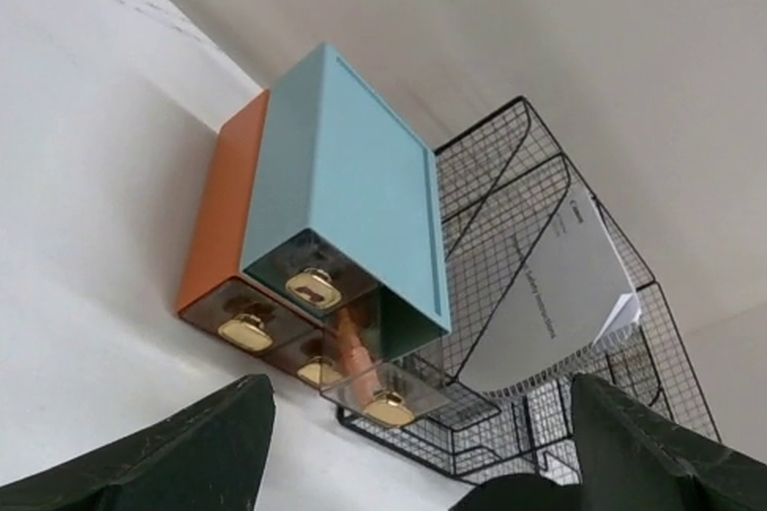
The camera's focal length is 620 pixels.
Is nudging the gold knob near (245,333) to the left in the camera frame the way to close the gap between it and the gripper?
no
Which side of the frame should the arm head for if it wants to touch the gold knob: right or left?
left
